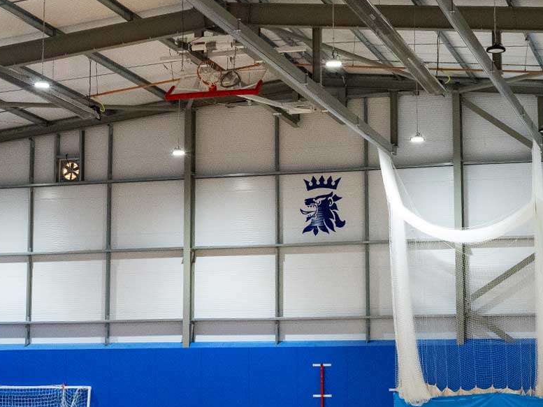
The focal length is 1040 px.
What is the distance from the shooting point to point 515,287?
26956 millimetres

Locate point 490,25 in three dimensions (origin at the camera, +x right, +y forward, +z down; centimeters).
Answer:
(442, 2132, -359)

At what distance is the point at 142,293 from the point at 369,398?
7.21 m

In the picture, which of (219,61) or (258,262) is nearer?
(219,61)

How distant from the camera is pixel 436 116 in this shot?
2887cm

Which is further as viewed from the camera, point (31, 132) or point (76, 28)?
point (31, 132)

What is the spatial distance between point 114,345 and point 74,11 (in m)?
10.8

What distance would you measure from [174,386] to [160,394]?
48 centimetres

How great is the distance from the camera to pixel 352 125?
24.6 meters

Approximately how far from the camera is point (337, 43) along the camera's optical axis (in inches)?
1021

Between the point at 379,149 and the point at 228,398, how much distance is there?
8.37 meters

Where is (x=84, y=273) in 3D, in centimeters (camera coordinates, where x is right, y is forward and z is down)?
(-556, 3057, 208)

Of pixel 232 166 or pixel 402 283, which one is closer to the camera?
pixel 402 283

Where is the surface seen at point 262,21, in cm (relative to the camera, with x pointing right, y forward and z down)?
(-21, 2311, -403)

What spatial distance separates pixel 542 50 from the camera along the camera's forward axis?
24990 millimetres

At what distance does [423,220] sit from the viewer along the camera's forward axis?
2544 cm

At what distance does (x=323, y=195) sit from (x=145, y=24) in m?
8.23

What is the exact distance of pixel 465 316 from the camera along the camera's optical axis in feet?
89.1

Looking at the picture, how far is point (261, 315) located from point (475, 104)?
27.1 feet

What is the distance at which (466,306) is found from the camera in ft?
89.2

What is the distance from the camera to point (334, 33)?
82.5ft
